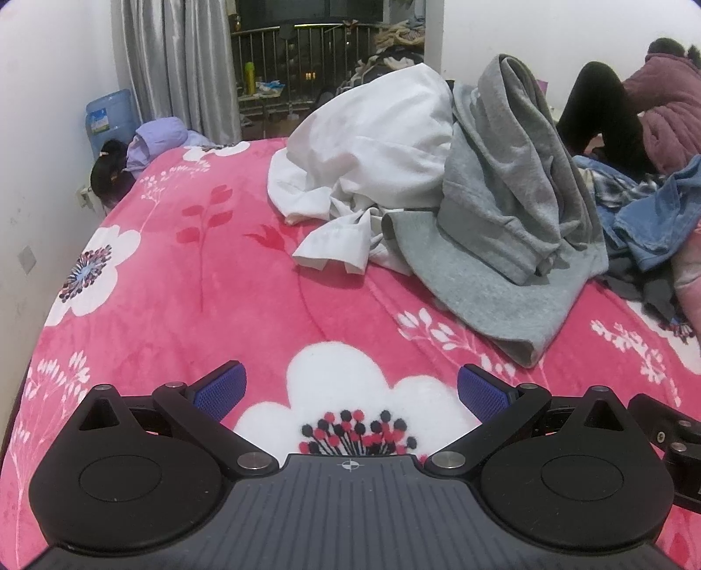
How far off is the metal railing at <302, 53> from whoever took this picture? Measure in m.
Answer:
The z-distance from the camera to the metal railing at <302, 53> is 2.54 meters.
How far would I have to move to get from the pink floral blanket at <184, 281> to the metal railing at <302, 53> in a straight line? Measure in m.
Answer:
The real-world distance between the pink floral blanket at <184, 281> and the metal railing at <302, 53> is approximately 3.13 meters.
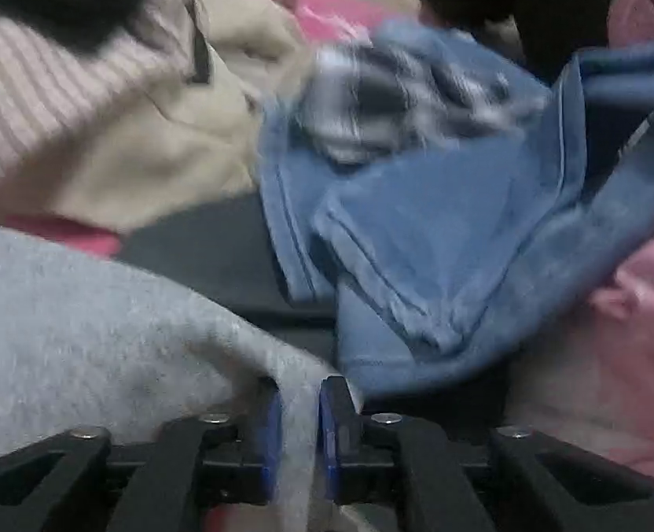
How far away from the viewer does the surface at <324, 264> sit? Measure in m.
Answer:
The distance from the camera to the surface at <324, 264> is 0.29 meters.
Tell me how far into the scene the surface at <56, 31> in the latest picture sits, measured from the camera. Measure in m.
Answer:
The camera sees the surface at <56, 31> in the latest picture at a depth of 0.28 meters.
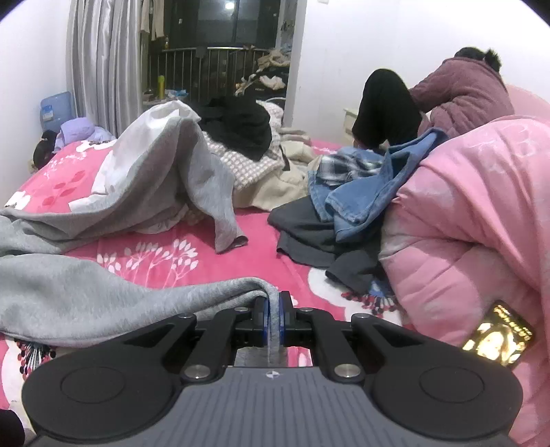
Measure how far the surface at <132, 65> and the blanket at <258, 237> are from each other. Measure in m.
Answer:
The 3D distance between the surface at <132, 65> and the blanket at <258, 237> comes to 1.68 meters.
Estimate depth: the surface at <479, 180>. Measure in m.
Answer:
The surface at <479, 180> lies at roughly 0.22 meters from the camera.
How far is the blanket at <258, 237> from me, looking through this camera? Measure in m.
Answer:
The z-distance from the camera to the blanket at <258, 237> is 0.45 meters.
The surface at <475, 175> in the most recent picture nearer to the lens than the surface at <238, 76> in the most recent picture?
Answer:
yes
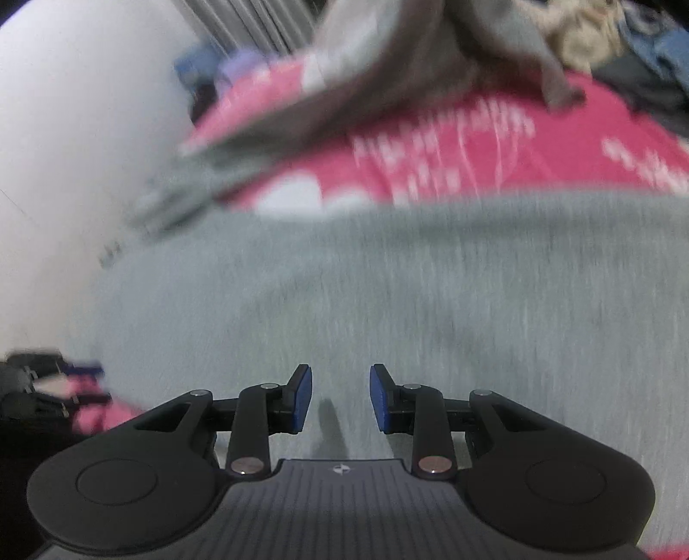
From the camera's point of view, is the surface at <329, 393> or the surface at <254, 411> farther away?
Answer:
Comparing how far the surface at <254, 411> and the surface at <329, 393> are from the camera, the farther is the surface at <329, 393>.
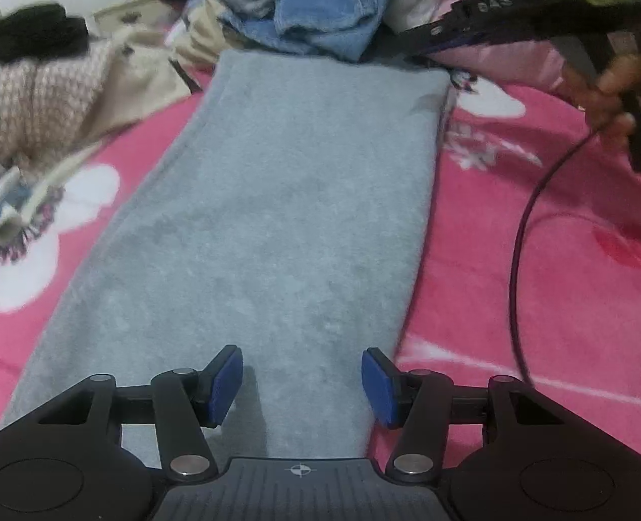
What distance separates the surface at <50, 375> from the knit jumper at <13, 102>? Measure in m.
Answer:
Going straight from the surface at <50, 375> to the knit jumper at <13, 102> covers 0.31 meters.
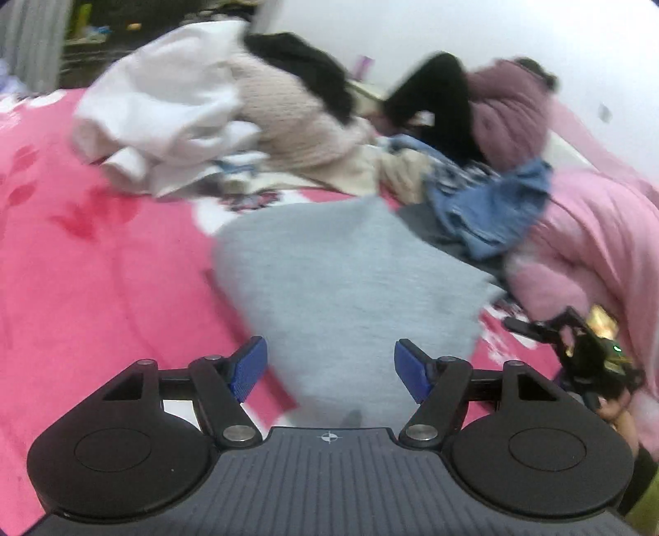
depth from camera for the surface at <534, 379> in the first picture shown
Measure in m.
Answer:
The scene depth at the surface at <534, 379> in the first picture shown is 0.28 meters.
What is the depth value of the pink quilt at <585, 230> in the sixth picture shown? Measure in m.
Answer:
The pink quilt at <585, 230> in the sixth picture shown appears at a camera distance of 0.39 meters.
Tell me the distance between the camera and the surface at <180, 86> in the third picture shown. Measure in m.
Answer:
Relative to the camera, the surface at <180, 86> in the third picture shown sits at a depth of 2.77 meters.
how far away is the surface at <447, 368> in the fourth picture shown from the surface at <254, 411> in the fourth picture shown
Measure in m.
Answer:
The actual distance between the surface at <254, 411> in the fourth picture shown and the surface at <447, 368> in the fourth picture shown is close to 0.11 meters.
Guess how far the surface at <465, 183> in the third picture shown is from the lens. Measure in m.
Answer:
Looking through the camera, the surface at <465, 183> in the third picture shown is about 0.23 meters away.
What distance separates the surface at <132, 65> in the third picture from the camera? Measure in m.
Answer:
From the look of it, the surface at <132, 65> in the third picture is 1.26 meters from the camera.
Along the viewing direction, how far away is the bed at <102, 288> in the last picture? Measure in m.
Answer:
The bed at <102, 288> in the last picture has a depth from the camera of 0.22 meters.
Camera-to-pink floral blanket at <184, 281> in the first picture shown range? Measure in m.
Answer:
The distance between the lens and the pink floral blanket at <184, 281> in the first picture shown is 0.38 meters.
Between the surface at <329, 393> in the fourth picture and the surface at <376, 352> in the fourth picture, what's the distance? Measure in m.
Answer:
The surface at <329, 393> in the fourth picture and the surface at <376, 352> in the fourth picture sit about 0.04 meters from each other.
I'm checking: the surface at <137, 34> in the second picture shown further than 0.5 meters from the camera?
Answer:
no
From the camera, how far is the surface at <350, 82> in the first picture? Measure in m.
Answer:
The camera is separated from the surface at <350, 82> in the first picture by 1.97 meters.
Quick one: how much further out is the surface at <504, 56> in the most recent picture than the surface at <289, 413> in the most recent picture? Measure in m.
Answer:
Along the viewing axis, the surface at <504, 56> in the most recent picture lies beyond the surface at <289, 413> in the most recent picture by 0.84 meters.
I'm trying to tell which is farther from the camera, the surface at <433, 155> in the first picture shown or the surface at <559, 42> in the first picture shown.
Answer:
For the surface at <433, 155> in the first picture shown versus the surface at <559, 42> in the first picture shown, the deeper object is the surface at <559, 42> in the first picture shown.
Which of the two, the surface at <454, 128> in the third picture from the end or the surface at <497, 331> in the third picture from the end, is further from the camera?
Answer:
When the surface at <454, 128> in the third picture from the end and the surface at <497, 331> in the third picture from the end are compared by camera distance, the farther is the surface at <454, 128> in the third picture from the end.
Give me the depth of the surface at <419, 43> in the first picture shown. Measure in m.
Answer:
The range from the camera to the surface at <419, 43> in the first picture shown is 1.61 meters.
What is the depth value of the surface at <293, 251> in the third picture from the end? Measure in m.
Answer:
The photo places the surface at <293, 251> in the third picture from the end at a depth of 0.25 meters.
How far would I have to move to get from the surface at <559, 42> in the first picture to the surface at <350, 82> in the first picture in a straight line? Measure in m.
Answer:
Straight-line distance, the surface at <559, 42> in the first picture to the surface at <350, 82> in the first picture: 1.44 meters.
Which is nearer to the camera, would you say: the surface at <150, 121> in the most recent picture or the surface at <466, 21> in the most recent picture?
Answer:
In the depth comparison of the surface at <150, 121> in the most recent picture and the surface at <466, 21> in the most recent picture, the closer one is the surface at <150, 121> in the most recent picture.
